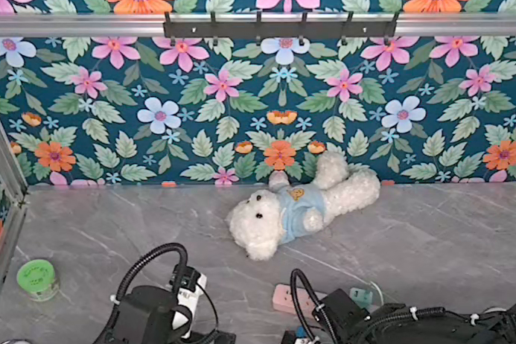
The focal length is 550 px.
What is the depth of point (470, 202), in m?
1.21
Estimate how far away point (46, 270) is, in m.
1.03
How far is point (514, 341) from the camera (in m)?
0.57
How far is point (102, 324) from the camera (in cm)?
101.9
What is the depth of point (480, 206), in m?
1.20
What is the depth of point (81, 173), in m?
1.24
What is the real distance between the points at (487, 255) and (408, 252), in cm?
16.0
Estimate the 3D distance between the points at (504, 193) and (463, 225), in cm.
15.1
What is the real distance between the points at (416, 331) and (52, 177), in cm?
91.6
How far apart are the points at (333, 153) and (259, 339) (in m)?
0.45
